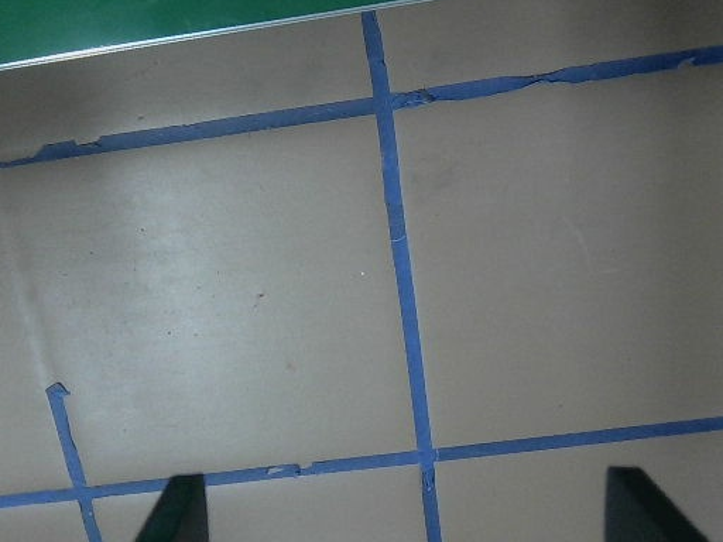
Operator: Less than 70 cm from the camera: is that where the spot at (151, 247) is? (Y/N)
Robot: Y
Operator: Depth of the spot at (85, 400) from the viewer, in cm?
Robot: 45.4 cm
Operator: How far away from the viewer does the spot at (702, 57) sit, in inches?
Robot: 15.1 in
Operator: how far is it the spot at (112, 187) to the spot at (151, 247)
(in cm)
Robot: 4.5 cm
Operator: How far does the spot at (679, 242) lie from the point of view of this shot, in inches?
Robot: 16.3 in
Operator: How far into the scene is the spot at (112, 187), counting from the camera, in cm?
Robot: 41.1 cm
